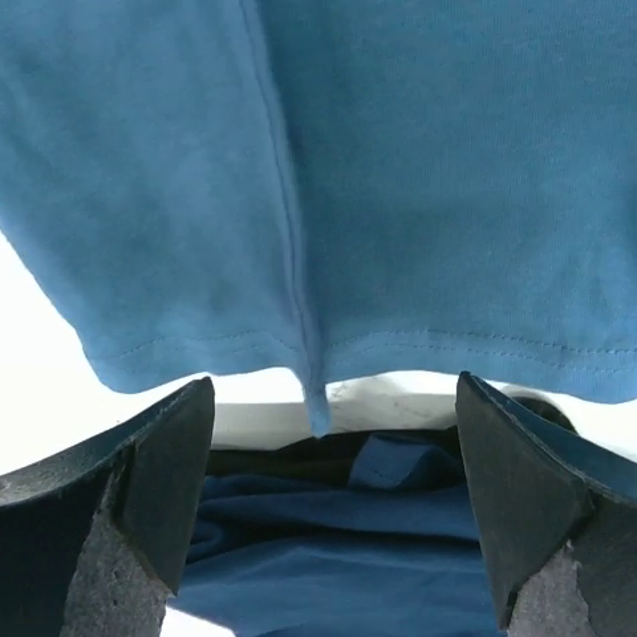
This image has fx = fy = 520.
forward gap from the fingertips along the gripper's axis to the fabric seen at [329, 191] (centimetres) = 3.9
gripper tip distance to the cloth seen at [372, 556] (centimetres) = 8.0
